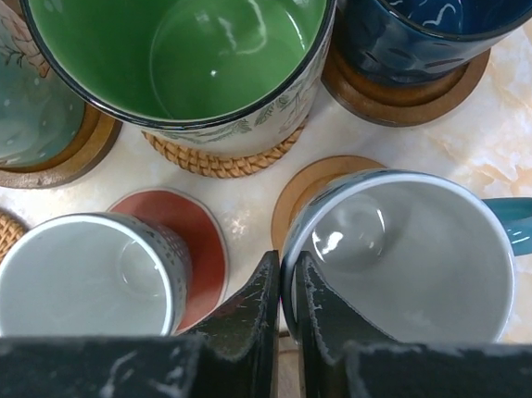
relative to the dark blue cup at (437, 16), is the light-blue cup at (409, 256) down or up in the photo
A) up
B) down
B) down

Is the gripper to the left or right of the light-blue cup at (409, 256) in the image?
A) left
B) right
A) left

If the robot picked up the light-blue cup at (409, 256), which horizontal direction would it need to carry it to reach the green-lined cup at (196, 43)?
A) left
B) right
A) left

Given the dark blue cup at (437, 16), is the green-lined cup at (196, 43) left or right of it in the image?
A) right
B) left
B) left

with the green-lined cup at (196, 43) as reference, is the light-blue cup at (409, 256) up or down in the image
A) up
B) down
B) down

